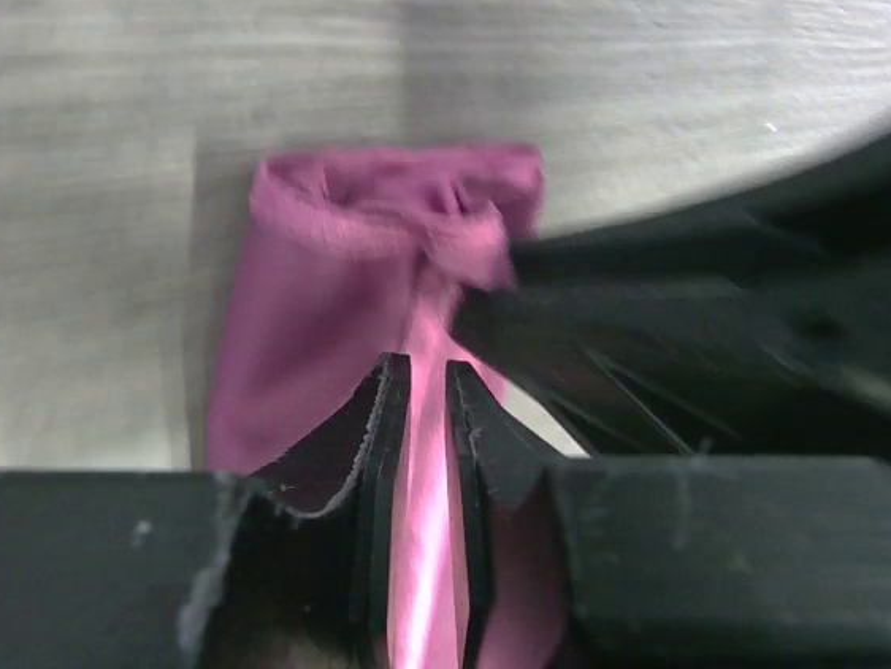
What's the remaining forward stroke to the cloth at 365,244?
0.9 cm.
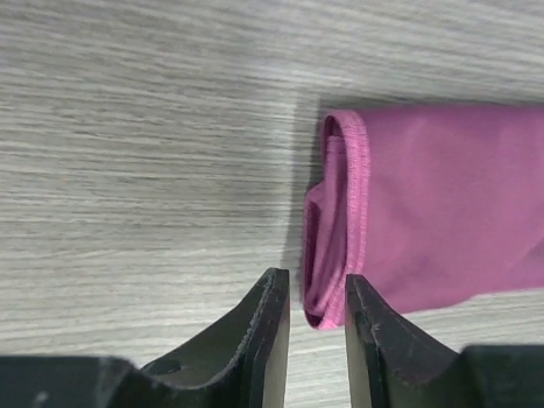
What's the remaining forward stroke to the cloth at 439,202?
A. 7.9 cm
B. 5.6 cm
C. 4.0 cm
C
